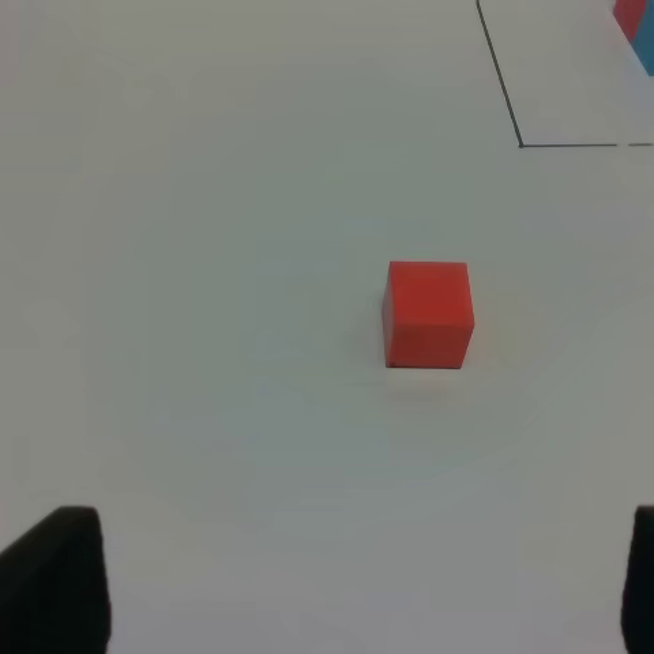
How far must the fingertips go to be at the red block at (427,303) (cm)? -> 25.8
